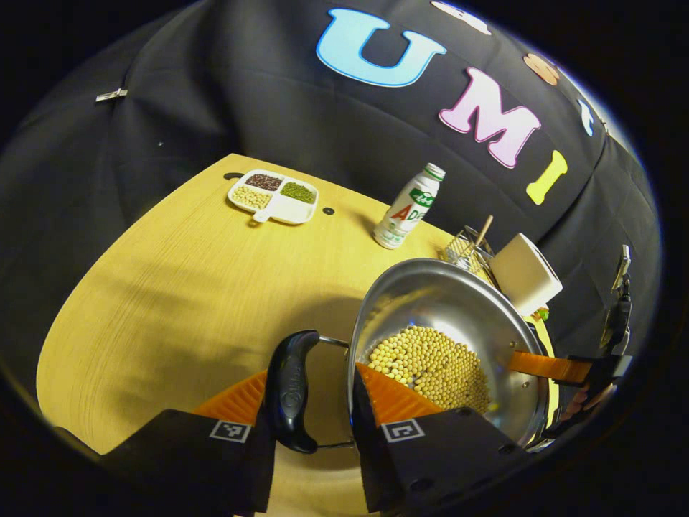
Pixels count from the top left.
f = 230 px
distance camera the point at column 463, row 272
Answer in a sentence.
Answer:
The point at column 463, row 272 is at a depth of 0.239 m.
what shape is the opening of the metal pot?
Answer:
the pot's opening is round.
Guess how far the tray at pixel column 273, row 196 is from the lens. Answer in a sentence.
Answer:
Measured from the camera, the tray at pixel column 273, row 196 is 0.400 m away.
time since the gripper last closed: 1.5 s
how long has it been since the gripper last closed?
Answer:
1.5 s
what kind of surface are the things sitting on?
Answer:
they're on a light, wood-look table.
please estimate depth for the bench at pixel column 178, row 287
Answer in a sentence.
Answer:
In this image, the depth of the bench at pixel column 178, row 287 is roughly 0.215 m.
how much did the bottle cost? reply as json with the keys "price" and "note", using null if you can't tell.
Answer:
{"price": null, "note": "can't tell the price from the photo"}
